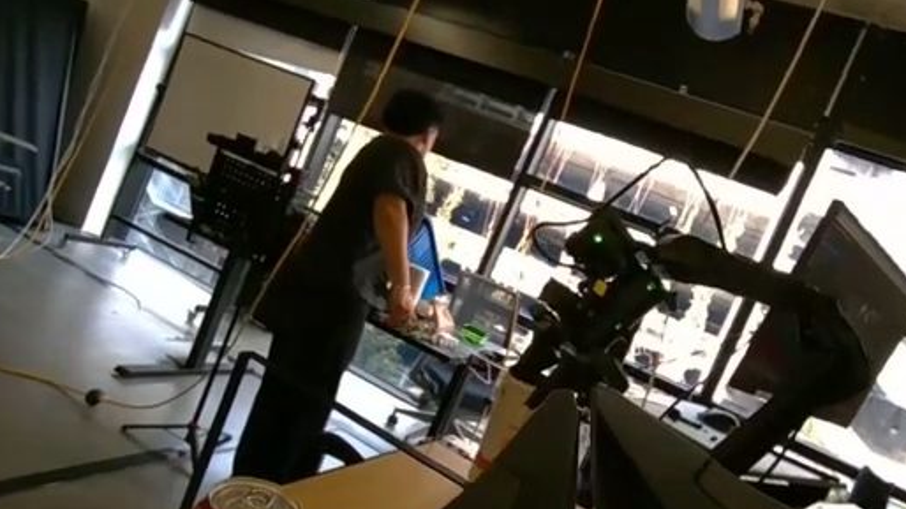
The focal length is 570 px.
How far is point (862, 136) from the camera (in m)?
3.190
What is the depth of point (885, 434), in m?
3.231
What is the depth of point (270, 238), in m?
2.536
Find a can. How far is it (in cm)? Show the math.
Pixel: (247, 501)
Edge pixels: (201, 501), (291, 501)
Apparent span = 291 - 201 = 90 px
Actual span ~ 5.0 cm
Depth = focal length * actual span / apparent span = 570 * 5.0 / 90 = 31.7 cm
